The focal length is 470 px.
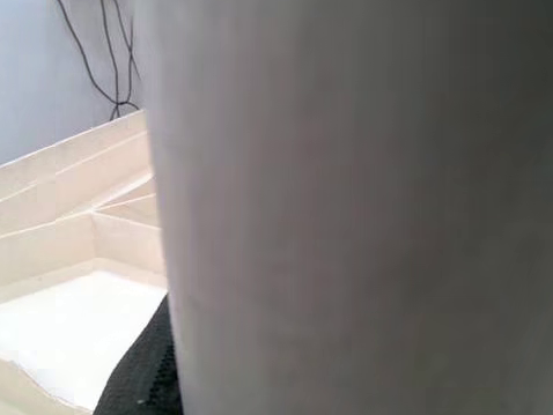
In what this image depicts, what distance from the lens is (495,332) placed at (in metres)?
0.051

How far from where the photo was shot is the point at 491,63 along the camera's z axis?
0.041 meters

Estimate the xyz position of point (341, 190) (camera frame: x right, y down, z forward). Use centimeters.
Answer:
(0.6, -0.2, 4.6)

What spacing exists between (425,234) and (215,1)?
0.100 ft

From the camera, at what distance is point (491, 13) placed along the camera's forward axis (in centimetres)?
3.9

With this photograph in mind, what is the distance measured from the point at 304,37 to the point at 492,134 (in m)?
0.019

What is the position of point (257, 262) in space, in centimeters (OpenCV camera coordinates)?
(-0.2, 0.6, 5.1)

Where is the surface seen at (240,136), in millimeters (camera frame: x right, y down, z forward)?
(-4, -7, 48)

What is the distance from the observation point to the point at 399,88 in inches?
1.65

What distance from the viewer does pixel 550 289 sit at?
0.166 ft

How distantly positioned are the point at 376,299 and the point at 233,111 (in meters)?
0.025

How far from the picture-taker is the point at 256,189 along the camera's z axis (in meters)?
0.049

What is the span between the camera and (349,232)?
47 mm

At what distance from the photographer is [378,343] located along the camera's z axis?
0.051 m

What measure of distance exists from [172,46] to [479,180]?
3.4cm

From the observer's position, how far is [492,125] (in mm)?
43
